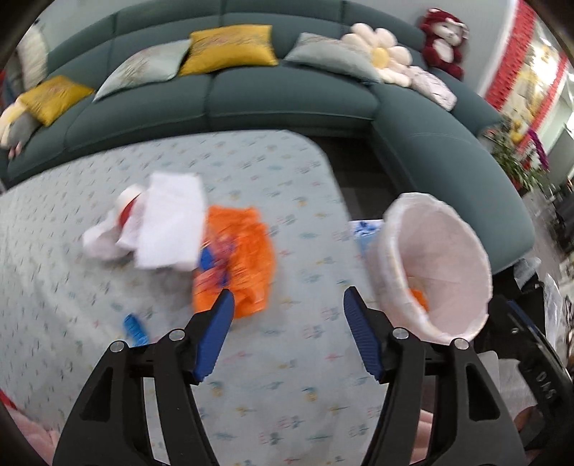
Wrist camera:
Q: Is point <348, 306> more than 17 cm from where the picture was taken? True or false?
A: False
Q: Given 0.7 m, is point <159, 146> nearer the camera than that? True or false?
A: True
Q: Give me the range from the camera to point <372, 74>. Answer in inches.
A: Somewhere near 29.0 in.
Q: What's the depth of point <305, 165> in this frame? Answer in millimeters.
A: Somewhere near 370 mm.
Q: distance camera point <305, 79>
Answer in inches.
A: It's 28.6 in away.
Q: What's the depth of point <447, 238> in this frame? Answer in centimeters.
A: I'd say 35.9 cm.
